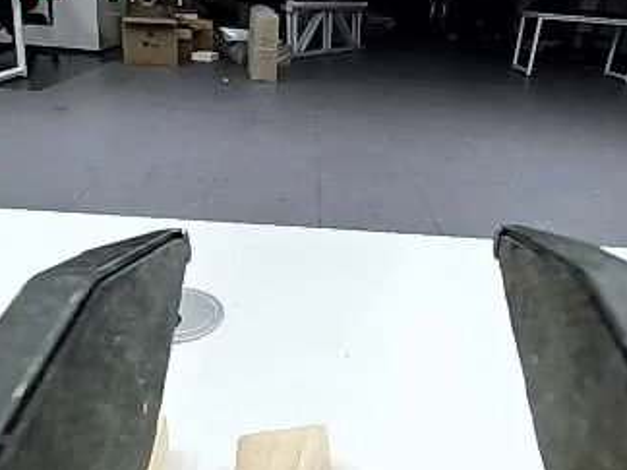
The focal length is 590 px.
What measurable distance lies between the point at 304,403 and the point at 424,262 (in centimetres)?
17.6

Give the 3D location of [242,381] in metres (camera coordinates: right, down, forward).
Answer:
(-0.034, 0.072, 0.294)

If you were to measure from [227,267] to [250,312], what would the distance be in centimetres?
5.7

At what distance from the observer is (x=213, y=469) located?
0.246 m

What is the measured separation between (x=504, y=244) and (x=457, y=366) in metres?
0.234

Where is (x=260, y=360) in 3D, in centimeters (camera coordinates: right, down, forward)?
(-2.7, 6.5, 31.1)

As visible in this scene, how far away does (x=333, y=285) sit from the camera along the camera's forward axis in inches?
15.15

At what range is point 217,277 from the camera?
38.7cm

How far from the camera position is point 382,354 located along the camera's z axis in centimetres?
32.0

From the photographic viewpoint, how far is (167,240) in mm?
97

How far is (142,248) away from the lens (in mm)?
88

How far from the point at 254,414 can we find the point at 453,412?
0.094m

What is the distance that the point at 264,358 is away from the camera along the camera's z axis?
0.313m

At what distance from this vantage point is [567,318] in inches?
2.85

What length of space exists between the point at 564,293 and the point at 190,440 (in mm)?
219

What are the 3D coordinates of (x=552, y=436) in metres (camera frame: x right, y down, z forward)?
(0.032, 0.027, 0.078)

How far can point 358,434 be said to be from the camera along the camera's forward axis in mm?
267
